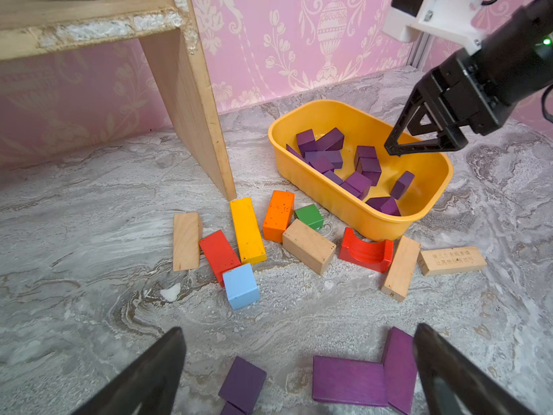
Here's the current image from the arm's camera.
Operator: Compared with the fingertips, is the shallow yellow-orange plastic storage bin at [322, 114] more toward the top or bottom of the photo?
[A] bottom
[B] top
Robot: B
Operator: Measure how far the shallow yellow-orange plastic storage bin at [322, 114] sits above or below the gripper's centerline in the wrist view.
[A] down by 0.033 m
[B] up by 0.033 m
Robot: B
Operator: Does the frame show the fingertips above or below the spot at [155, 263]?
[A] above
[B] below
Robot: B
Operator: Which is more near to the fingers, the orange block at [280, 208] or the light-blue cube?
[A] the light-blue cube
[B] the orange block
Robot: A
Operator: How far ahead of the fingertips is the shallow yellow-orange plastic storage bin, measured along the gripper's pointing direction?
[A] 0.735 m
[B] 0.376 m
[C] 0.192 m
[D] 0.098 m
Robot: B
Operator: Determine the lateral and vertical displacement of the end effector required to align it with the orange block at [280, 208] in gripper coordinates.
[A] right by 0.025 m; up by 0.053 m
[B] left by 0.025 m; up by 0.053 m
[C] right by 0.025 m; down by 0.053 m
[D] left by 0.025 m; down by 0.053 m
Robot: D
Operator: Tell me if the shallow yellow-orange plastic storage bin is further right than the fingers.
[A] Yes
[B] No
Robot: A
